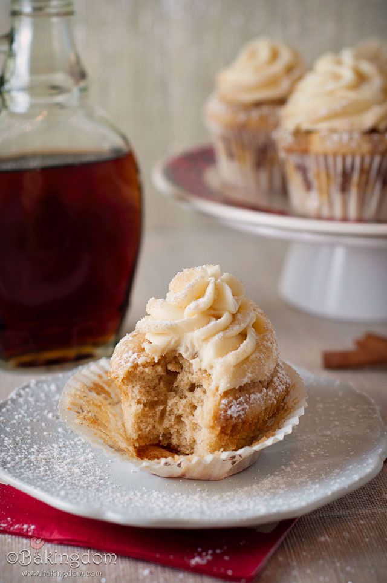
1. Please determine how far apart the cupcake with bite taken near (190, 384) and the white pleated cupcake liner near (109, 431) are.
0.041 m
2. Is the cupcake with bite taken near (190, 384) out past 0.6 m from the camera? Answer yes or no.
no
3. Tell me the distance between pixel (208, 318) and pixel (239, 352).
0.021 m
4. Are the camera and pixel (178, 380) separated by more than 0.2 m? Answer yes or no.
yes
5. Determine whether pixel (208, 318) is located at a distance greater than 0.18 m from the camera. Answer yes or no.
yes
6. Tell me how far into the scene pixel (172, 445) sits, measured from the camera.
0.443 m
